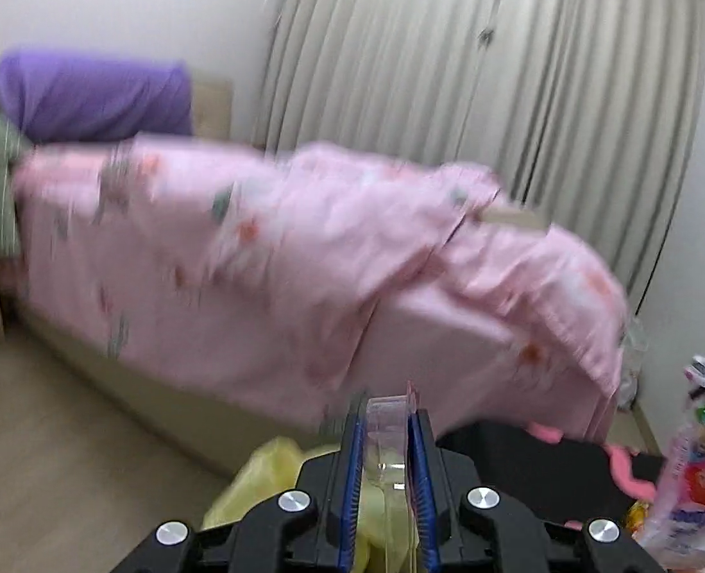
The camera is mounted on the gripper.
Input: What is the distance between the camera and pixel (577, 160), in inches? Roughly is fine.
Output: 75
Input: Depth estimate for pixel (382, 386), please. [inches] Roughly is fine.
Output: 23
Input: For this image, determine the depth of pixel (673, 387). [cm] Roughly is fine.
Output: 124
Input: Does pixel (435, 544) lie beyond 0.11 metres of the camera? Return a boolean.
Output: False
